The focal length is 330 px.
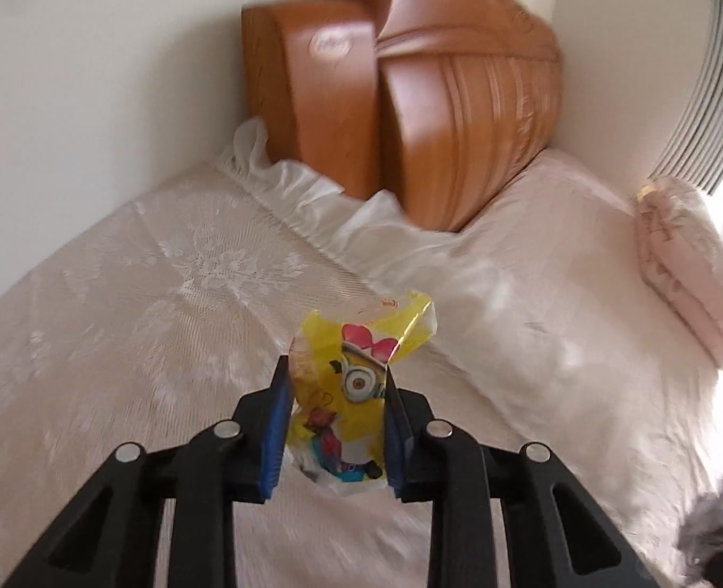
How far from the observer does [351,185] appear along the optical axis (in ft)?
1.342

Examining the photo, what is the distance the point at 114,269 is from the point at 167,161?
0.154 metres

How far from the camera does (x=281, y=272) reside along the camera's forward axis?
10.06 inches

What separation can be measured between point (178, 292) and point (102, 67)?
248 mm

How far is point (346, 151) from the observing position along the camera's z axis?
1.217ft

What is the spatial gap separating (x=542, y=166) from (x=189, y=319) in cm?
133.0

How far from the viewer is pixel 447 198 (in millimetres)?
558

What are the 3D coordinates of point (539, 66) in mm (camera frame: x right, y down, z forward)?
(592, -716, 745)

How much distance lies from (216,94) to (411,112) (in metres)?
0.252

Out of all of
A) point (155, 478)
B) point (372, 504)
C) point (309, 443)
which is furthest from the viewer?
point (372, 504)

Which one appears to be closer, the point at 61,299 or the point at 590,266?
the point at 61,299

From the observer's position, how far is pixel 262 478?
65 millimetres

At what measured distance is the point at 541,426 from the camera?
197 millimetres

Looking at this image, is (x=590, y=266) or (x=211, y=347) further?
(x=590, y=266)

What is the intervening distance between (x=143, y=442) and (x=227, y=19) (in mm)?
414

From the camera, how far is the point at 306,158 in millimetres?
333

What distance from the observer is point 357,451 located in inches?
3.90

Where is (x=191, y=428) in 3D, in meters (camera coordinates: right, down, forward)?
(-0.106, 0.086, 0.174)

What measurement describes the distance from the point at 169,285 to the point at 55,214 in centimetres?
18.8

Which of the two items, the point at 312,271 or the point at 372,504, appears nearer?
the point at 372,504

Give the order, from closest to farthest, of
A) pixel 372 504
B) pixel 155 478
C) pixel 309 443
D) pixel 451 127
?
pixel 155 478 < pixel 309 443 < pixel 372 504 < pixel 451 127

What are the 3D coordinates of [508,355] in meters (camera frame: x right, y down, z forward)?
(0.107, 0.044, 0.219)

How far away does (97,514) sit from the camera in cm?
4.0
